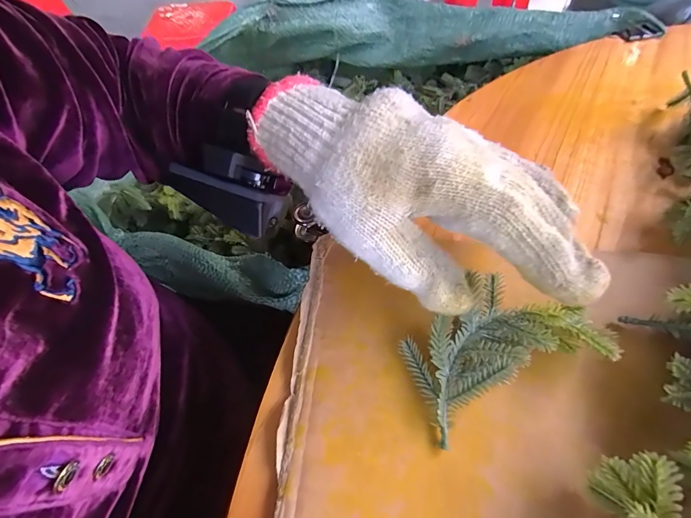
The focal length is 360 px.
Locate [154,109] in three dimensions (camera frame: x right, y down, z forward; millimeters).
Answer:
(-122, -95, 229)

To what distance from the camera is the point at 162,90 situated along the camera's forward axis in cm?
22.4

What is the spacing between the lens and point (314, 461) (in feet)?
0.55

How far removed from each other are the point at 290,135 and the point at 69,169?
0.15 meters

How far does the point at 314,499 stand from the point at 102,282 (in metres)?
0.15

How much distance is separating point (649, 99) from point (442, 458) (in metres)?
0.41

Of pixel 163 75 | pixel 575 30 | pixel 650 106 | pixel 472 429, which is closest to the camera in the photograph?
pixel 472 429

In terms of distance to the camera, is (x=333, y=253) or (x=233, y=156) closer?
(x=233, y=156)

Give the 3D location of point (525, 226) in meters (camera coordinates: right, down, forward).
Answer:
(0.075, -0.013, 0.150)

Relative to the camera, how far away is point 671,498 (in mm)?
134

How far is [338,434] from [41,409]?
0.13 metres

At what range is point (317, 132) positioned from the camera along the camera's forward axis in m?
0.17

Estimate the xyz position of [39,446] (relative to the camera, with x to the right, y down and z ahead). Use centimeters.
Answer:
(-11.7, 7.2, 13.8)

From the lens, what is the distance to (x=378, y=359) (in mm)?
198

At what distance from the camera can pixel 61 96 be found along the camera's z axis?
0.659 ft

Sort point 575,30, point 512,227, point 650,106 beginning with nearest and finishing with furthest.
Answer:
point 512,227
point 650,106
point 575,30

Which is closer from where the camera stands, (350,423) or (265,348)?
(350,423)

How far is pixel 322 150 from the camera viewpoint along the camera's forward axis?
0.17 meters

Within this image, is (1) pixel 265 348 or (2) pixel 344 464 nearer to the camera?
(2) pixel 344 464

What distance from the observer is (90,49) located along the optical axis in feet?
0.71

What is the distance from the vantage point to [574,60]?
41.3cm

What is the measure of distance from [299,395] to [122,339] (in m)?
0.10

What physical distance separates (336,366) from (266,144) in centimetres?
12.5
